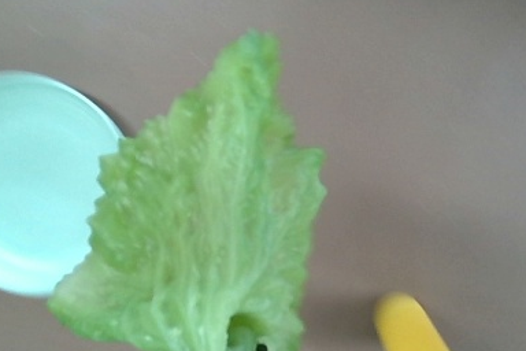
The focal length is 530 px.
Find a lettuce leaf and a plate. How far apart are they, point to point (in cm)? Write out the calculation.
Lettuce leaf: at (192, 276), depth ≈ 13.6 cm
Plate: at (10, 147), depth ≈ 48.6 cm
Difference in the image plane ≈ 22.7 cm
Depth difference = 48.6 − 13.6 = 35.0 cm
Straight-line distance = √(difference in the image plane² + depth difference²) = √(22.7² + 35.0²) = 41.7 cm
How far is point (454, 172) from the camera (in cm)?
48.8
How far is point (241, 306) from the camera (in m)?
0.14
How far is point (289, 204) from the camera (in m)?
0.16
